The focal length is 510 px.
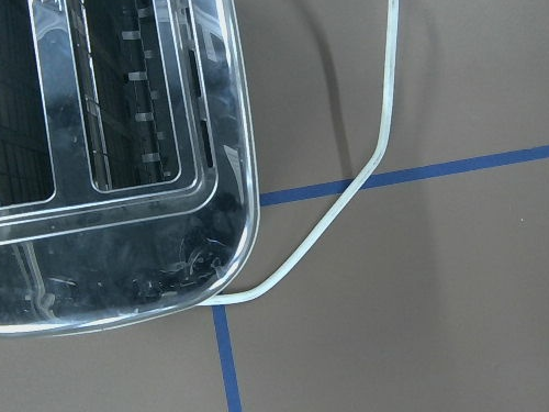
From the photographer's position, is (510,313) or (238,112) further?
(510,313)

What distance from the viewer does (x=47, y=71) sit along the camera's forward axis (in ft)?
0.703

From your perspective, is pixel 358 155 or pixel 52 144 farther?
pixel 358 155

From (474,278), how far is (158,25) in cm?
31.3

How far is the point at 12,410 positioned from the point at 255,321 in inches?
7.52

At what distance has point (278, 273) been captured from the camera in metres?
0.396

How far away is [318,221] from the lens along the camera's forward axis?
399 millimetres

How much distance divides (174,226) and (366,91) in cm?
24.4

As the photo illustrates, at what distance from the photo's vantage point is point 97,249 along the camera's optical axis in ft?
0.700

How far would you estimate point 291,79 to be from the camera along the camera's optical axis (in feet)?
1.322

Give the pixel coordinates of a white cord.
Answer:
(387, 117)

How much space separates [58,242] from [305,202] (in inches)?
8.72

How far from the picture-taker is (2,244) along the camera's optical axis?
21.1cm

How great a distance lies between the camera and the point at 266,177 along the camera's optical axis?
1.312 feet

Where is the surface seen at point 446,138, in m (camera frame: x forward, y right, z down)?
(0.409, 0.138, -0.054)

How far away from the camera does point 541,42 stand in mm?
416

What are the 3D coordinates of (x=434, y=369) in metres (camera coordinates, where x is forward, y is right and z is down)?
(0.404, 0.125, 0.128)
